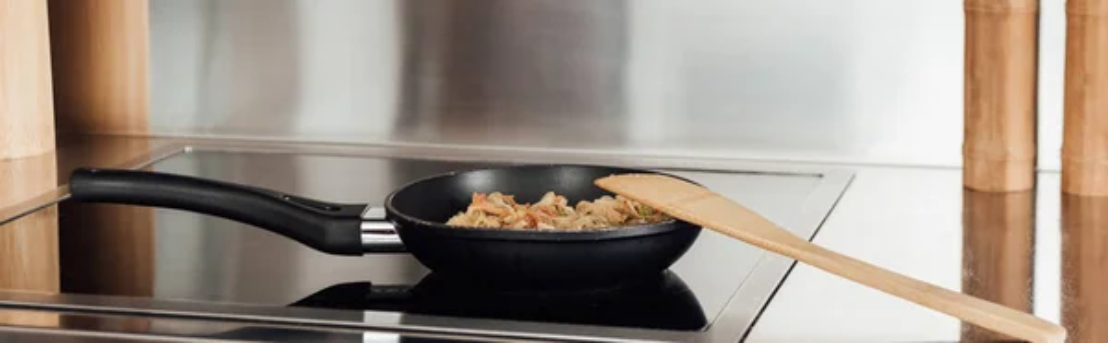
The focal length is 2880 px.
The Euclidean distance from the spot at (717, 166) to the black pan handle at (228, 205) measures 0.5 metres.
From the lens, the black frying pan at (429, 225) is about 1.7 metres away.
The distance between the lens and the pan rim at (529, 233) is 1.7 metres.
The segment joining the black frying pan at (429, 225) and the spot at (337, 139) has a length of 0.6 metres.
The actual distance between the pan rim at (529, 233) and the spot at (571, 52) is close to 0.5 metres.
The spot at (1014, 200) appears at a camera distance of 2.0 metres.
